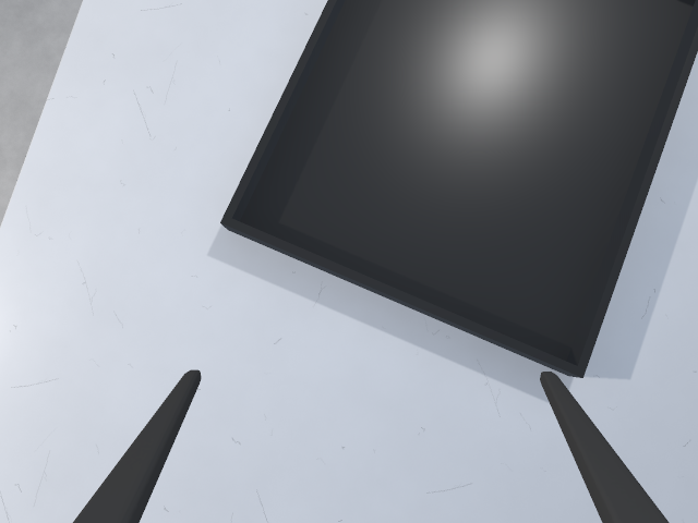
**Question:** What distance is there between point column 267, row 363 and the tray at column 474, row 157, in inches? No need to be exact.
**Answer:** 8 inches

**Question:** Camera distance of the tray at column 474, row 157, in inches? No need to be exact.
**Answer:** 14 inches

**Question:** How far is point column 226, row 386 from me, looking through this camera, in inches? No need to be exact.
**Answer:** 13 inches

**Question:** What depth does the camera see point column 606, row 38 at, in inches? No need to be exact.
**Answer:** 15 inches

**Question:** What is the distance between the camera and point column 565, row 466, in inches? No need to be exact.
**Answer:** 13 inches

**Question:** what depth is point column 370, row 55 at
Report lengths in inches. No need to be exact.
**Answer:** 15 inches

